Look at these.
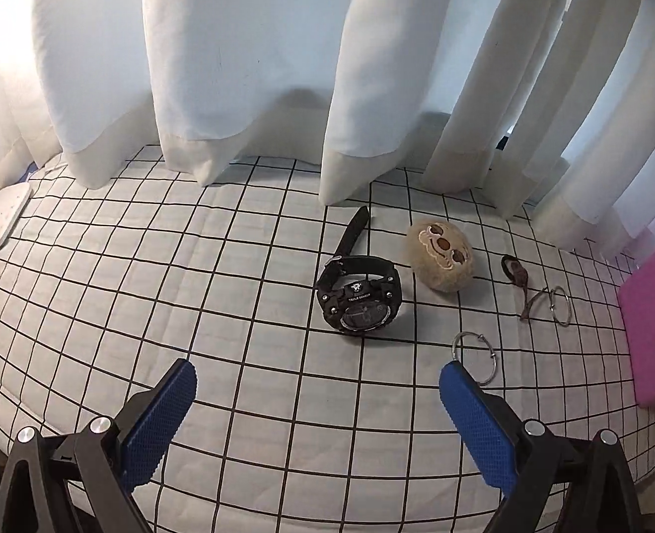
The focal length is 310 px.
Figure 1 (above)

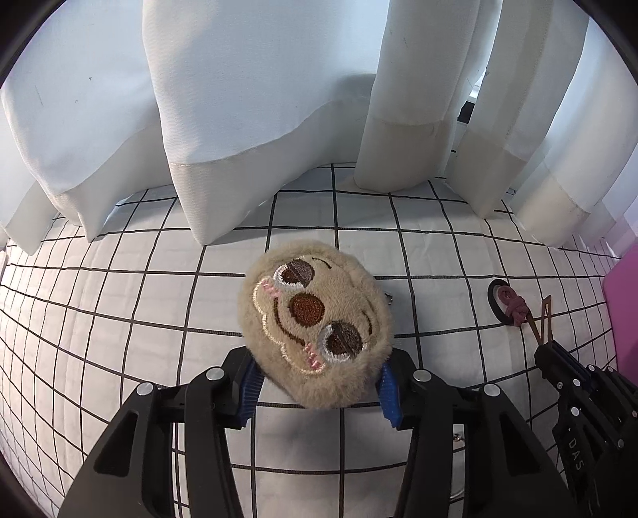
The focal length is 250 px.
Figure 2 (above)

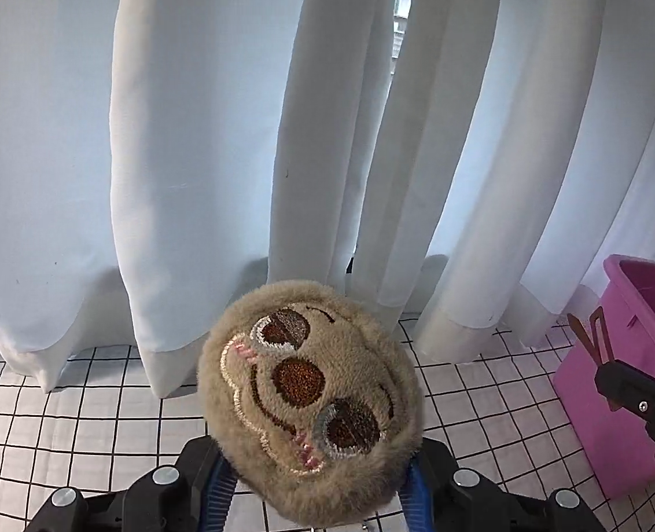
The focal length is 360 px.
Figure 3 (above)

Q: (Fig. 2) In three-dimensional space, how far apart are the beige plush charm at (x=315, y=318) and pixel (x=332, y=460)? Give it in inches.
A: Estimated: 3.3 inches.
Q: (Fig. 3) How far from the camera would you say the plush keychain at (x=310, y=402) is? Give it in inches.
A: Depth: 3.3 inches.
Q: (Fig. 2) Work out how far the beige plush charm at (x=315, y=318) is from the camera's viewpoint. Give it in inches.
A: It's about 3.5 inches away.
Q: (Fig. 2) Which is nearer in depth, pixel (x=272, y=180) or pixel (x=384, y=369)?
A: I'd say pixel (x=384, y=369).
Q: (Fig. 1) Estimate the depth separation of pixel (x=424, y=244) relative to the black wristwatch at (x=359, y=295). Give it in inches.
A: I'd say 2.2 inches.
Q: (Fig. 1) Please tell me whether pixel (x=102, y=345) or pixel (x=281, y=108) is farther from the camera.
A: Looks like pixel (x=281, y=108).
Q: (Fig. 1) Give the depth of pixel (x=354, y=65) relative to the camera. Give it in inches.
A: That's 8.2 inches.
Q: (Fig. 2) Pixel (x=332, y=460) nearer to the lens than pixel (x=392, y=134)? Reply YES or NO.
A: YES
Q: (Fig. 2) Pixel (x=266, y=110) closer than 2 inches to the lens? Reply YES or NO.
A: NO
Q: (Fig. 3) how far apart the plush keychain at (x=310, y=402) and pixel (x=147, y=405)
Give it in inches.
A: That's roughly 11.7 inches.
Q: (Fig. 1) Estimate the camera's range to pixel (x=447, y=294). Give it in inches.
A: About 11.2 inches from the camera.
